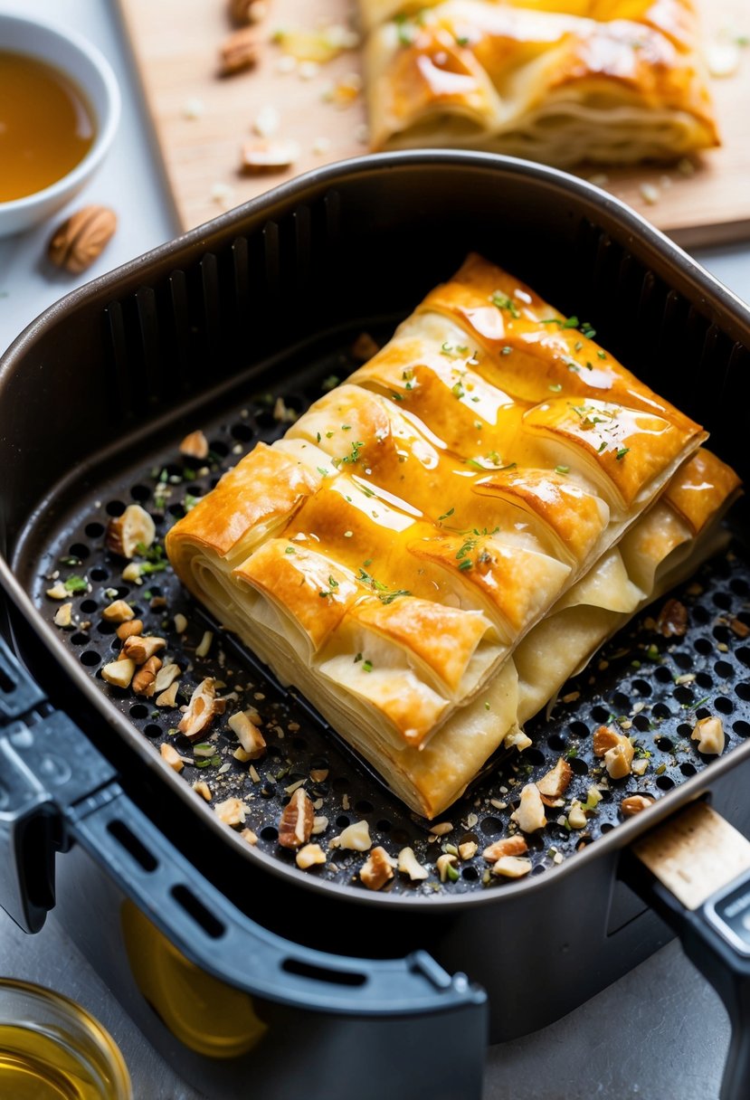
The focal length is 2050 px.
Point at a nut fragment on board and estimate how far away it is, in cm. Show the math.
Pixel: (81, 238)
Edges: (55, 265), (110, 210)
Span in pixels = sqrt((110 - 55)^2 + (265 - 210)^2) = 78 px
Actual span: about 2.8 cm
Depth = focal length * actual span / span in pixels = 2050 * 2.8 / 78 = 73.6 cm
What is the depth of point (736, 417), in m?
0.66
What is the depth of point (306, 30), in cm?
79.3
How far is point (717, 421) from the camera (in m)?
0.66
